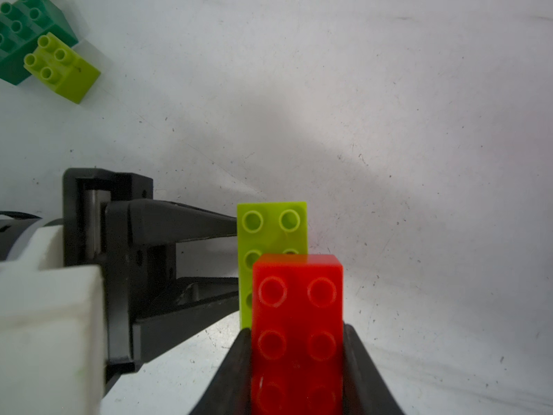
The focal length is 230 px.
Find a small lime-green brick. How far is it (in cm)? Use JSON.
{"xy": [65, 70], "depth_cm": 17.5}
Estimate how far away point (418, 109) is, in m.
0.187
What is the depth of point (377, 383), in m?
0.065
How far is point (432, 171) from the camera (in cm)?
18.4
